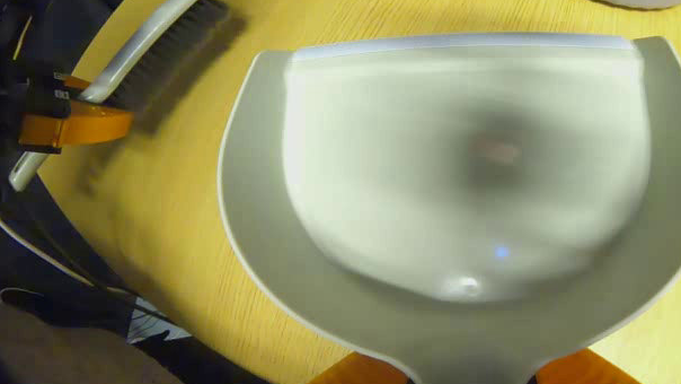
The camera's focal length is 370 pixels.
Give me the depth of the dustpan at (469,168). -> The dustpan at (469,168) sits 15.5 centimeters from the camera.
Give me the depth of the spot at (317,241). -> The spot at (317,241) sits 17.3 centimeters from the camera.
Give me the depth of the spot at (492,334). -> The spot at (492,334) sits 11.3 centimeters from the camera.
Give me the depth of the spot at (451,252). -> The spot at (451,252) sits 15.1 centimeters from the camera.
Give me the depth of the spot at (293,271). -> The spot at (293,271) sits 14.5 centimeters from the camera.
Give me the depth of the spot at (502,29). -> The spot at (502,29) sits 23.0 centimeters from the camera.
